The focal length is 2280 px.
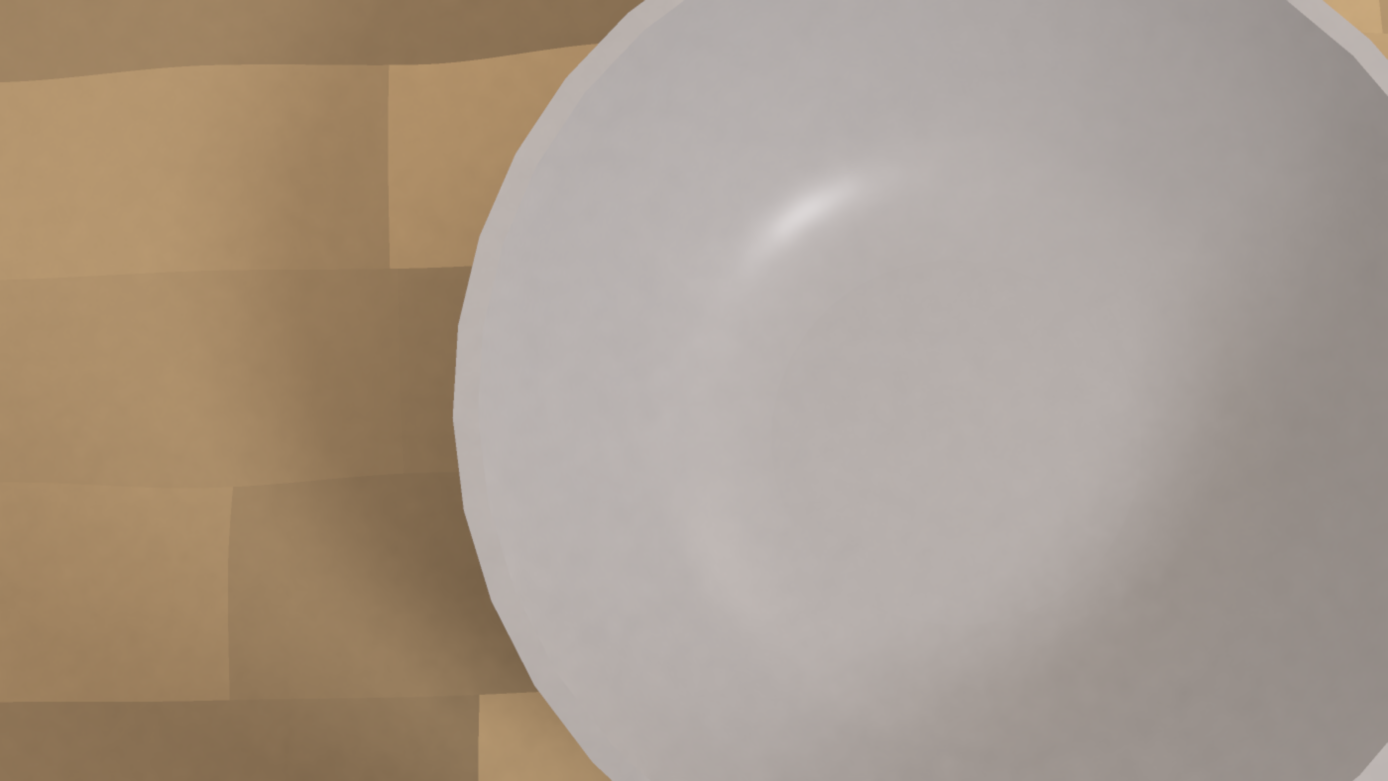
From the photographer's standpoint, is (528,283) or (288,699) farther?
(288,699)

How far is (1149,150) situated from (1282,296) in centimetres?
2.7

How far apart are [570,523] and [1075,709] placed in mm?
72

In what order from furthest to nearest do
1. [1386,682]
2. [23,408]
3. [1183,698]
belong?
[23,408]
[1183,698]
[1386,682]

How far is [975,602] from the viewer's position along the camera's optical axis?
1.018ft

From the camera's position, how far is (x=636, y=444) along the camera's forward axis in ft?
1.006

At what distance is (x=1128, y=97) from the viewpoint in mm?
308

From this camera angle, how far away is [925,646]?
0.309 meters

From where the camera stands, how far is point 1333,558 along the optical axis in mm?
297

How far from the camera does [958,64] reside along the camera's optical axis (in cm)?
30.9

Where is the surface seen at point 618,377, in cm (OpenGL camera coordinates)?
(-1.0, 0.2, -30.5)

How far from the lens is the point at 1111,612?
0.310 metres

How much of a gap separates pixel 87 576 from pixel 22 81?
0.237 feet

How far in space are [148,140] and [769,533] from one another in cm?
10.5

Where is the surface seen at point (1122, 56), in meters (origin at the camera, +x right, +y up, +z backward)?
(0.057, 0.044, -0.304)

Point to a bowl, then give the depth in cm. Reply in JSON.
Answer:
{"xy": [945, 392], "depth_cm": 31.5}

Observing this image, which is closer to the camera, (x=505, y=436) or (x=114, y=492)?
(x=505, y=436)

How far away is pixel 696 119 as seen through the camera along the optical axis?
302 mm
